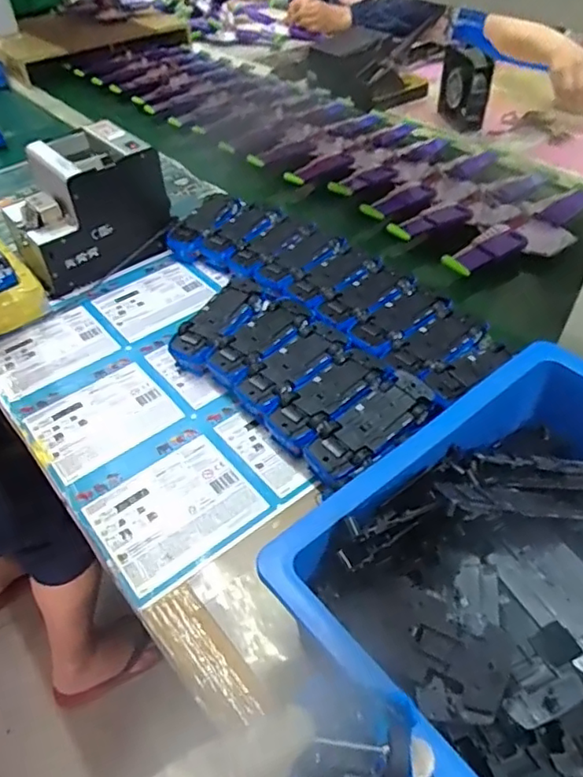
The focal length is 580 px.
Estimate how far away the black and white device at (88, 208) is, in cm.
76.7
